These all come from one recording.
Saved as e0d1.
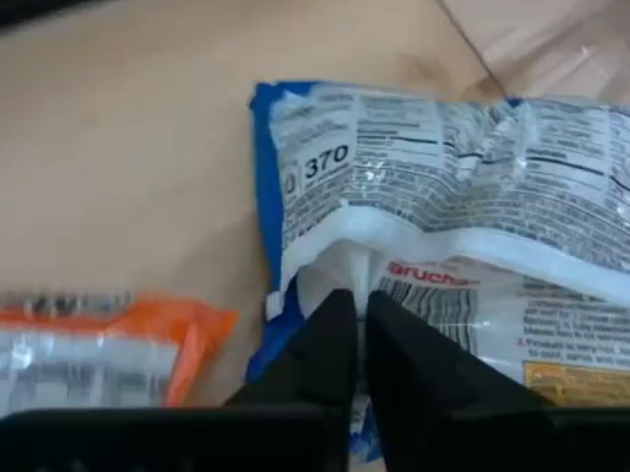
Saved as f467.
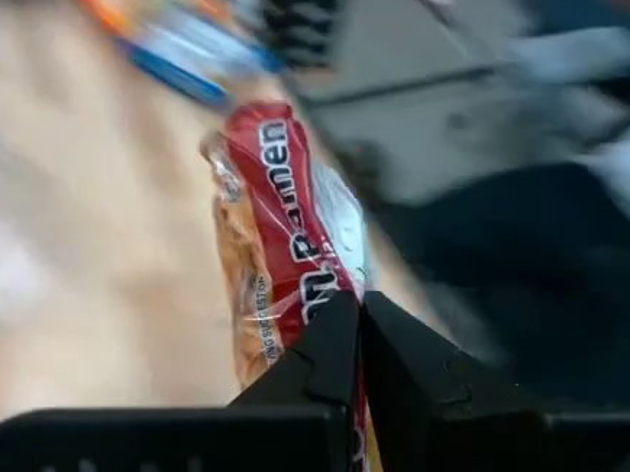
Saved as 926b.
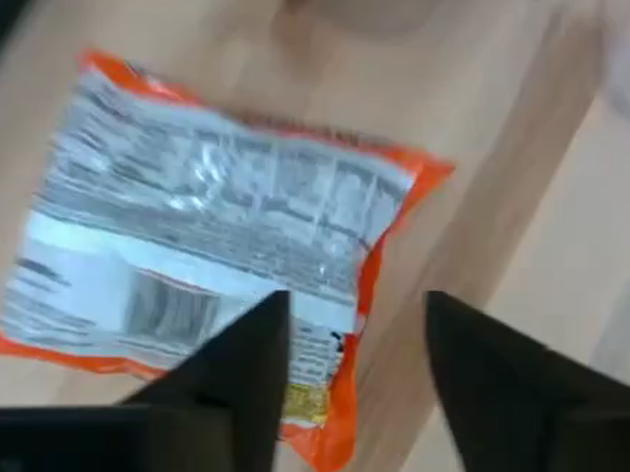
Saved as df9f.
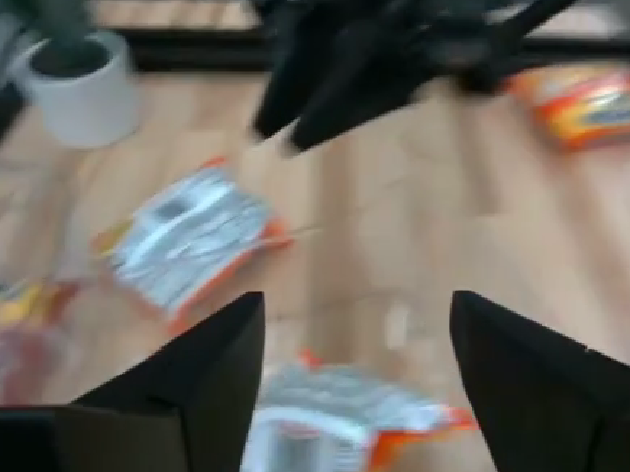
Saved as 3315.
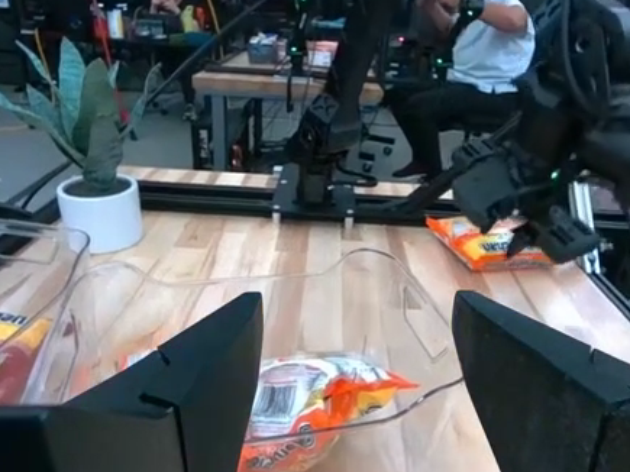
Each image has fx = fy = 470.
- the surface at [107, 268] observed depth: 56.2 cm
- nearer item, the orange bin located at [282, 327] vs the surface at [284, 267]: The orange bin located at [282, 327]
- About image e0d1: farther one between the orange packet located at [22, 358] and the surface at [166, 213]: The surface at [166, 213]
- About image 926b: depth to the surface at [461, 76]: 19.2 cm
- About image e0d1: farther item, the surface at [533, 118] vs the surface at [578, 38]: The surface at [578, 38]
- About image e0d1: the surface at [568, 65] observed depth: 18.2 cm
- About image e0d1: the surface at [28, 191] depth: 11.8 cm
